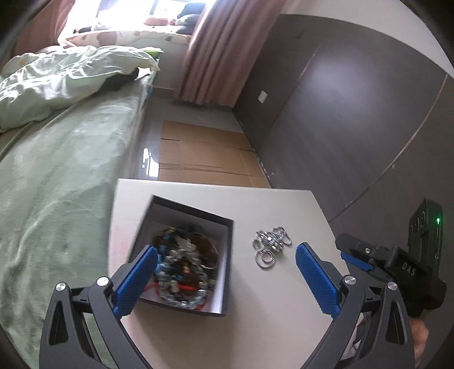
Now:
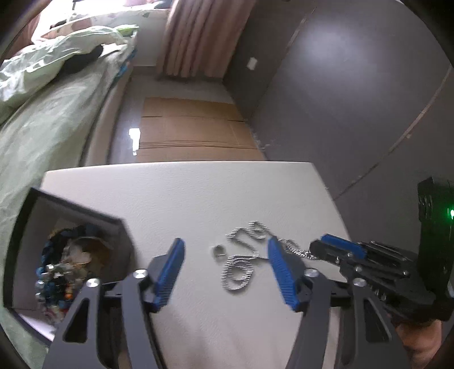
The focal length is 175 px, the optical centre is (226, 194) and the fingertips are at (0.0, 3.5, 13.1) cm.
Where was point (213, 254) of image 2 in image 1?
[252, 245]
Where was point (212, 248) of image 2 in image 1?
[252, 241]
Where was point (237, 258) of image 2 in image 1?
[266, 248]
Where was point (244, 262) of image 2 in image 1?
[270, 251]
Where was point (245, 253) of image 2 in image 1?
[270, 245]
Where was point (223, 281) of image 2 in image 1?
[258, 261]
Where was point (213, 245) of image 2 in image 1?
[252, 239]
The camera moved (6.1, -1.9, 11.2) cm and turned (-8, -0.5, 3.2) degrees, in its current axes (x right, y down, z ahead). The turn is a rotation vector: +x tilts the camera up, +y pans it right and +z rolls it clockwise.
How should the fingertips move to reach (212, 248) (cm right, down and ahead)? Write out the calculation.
Match in image 1: (252, 241)
Lens distortion: small
Corrected for the turn = (252, 241) rotated by (8, 0.5, -3.2) degrees = (255, 214)
Parallax in x = 255 - 212 = 43 px
Pixels from centre = 255 - 226 = 29 px
Depth = (focal length * move right - pixels from centre * move ahead) / parallax = (175 * 6.1 - 29 * 11.2) / 43 = (1067.5 - 324.8) / 43 = 742.7 / 43 = 17.3 cm
Right of the camera ~ -1.4 cm
Down from the camera ~ 5.5 cm
From the fingertips = (right, down, depth) - fingertips = (-1.4, 5.5, 17.3) - (0.0, 3.5, 13.1) = (-1.4, 2.0, 4.2) cm
Between the fingers? no
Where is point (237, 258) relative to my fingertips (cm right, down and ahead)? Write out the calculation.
Match in image 1: (266, 248)
Lens distortion: small
Corrected for the turn = (266, 248) rotated by (8, 0.5, -3.2) degrees = (269, 220)
Parallax in y = 220 - 258 = -38 px
Pixels from centre = 220 - 194 = 26 px
Depth = (focal length * move down - pixels from centre * move ahead) / parallax = (175 * (-1.9) - 26 * 11.2) / (-38) = (-332.5 - 291.2) / (-38) = -623.7 / (-38) = 16.4 cm
Right of the camera ~ 1.0 cm
Down from the camera ~ 6.3 cm
From the fingertips = (right, down, depth) - fingertips = (1.0, 6.3, 16.4) - (0.0, 3.5, 13.1) = (1.0, 2.8, 3.3) cm
Between the fingers? no
